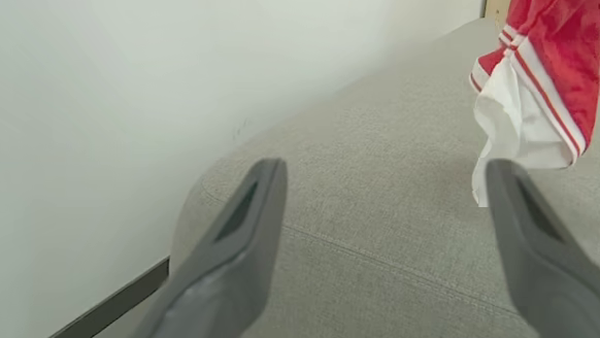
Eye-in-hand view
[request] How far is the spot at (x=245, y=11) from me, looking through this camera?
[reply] It's 88.5 cm away.
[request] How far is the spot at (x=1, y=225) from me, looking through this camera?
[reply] It's 68.2 cm away.
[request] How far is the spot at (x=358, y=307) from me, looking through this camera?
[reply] It's 44.9 cm away.
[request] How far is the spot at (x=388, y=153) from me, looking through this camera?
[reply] It's 54.3 cm away.
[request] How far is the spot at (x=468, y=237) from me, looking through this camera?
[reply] It's 43.2 cm away.
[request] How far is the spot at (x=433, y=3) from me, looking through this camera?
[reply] It's 152.0 cm away.
